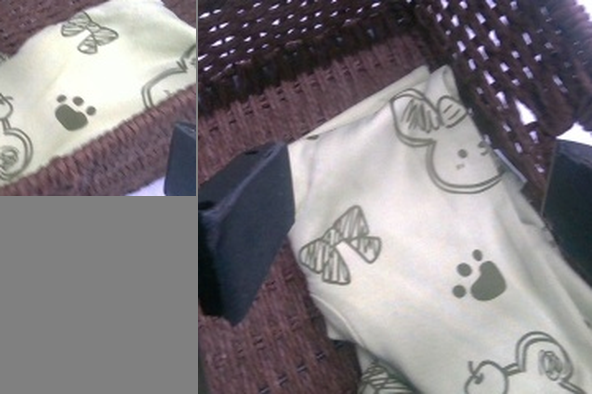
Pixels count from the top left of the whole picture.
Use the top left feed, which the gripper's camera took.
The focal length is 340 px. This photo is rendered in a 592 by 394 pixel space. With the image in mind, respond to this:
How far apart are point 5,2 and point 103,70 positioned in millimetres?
143

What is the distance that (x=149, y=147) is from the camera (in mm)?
152

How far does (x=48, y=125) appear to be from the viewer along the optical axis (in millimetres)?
223

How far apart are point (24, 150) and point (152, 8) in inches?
5.74

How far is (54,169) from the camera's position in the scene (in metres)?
0.120

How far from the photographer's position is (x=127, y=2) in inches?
11.22

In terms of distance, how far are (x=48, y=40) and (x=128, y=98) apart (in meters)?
0.076

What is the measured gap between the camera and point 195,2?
12.89 inches

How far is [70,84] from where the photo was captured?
0.246 m

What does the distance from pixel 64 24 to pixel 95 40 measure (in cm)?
2.9

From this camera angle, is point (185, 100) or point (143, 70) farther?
point (143, 70)

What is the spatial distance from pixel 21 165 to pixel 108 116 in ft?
0.216

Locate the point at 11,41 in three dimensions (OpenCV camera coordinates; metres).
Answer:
(-0.077, -0.051, 0.305)

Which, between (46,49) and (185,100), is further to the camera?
(46,49)

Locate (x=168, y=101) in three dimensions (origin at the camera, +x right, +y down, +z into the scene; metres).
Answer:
(0.026, 0.002, 0.140)

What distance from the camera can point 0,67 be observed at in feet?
0.775

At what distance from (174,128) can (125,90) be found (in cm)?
14.4

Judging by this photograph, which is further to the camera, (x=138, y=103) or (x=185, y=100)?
(x=138, y=103)

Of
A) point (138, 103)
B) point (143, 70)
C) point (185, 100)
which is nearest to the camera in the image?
point (185, 100)

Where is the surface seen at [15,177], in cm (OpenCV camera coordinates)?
(-5.0, 4.9, 20.3)

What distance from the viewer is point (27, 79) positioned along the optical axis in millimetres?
240

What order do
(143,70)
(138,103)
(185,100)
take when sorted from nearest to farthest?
(185,100), (138,103), (143,70)

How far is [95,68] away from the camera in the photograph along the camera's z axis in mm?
257
